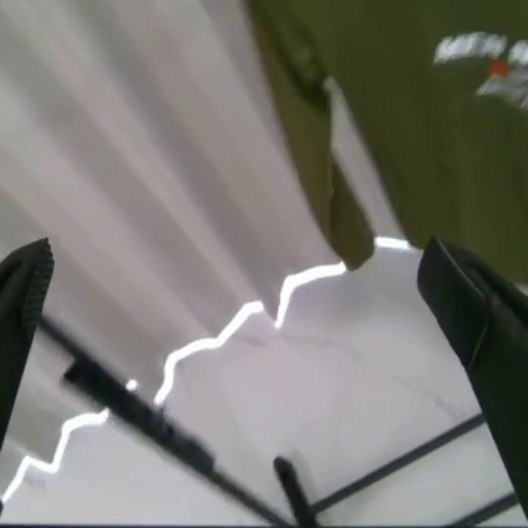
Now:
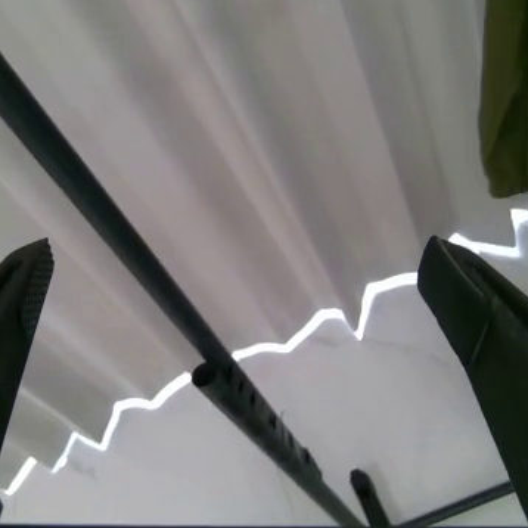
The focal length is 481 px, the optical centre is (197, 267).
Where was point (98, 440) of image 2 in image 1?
[49, 461]
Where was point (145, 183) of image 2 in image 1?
[64, 207]
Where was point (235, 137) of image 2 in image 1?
[145, 159]
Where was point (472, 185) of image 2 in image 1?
[372, 195]
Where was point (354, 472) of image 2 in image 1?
[277, 459]
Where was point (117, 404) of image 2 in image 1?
[66, 424]
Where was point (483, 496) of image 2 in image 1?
[389, 472]
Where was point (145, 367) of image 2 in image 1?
hidden
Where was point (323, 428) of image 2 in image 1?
[253, 424]
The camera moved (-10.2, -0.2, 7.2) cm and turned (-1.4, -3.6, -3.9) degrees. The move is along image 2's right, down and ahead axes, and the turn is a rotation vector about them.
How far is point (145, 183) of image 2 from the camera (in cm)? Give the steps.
Same point in image 1: (64, 207)
Lens distortion: small
With the camera's turn undone = (64, 207) rotated by (1.4, 3.6, 3.9) degrees = (100, 188)
Parallax in x = 100 - 145 = -45 px
Pixels from centre = 100 - 197 = -97 px
Depth = (focal length * move right - pixels from centre * move ahead) / parallax = (481 * (-10.2) - (-97) * 7.2) / (-45) = (-4906.2 - (-698.4)) / (-45) = -4207.8 / (-45) = 93.5 cm
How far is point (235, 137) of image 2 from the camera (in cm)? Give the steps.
Same point in image 1: (145, 159)
Lens distortion: small
With the camera's turn undone = (145, 159) rotated by (1.4, 3.6, 3.9) degrees = (183, 145)
Parallax in x = 183 - 235 = -52 px
Pixels from centre = 183 - 197 = -14 px
Depth = (focal length * move right - pixels from centre * move ahead) / parallax = (481 * (-10.2) - (-14) * 7.2) / (-52) = (-4906.2 - (-100.8)) / (-52) = -4805.4 / (-52) = 92.4 cm
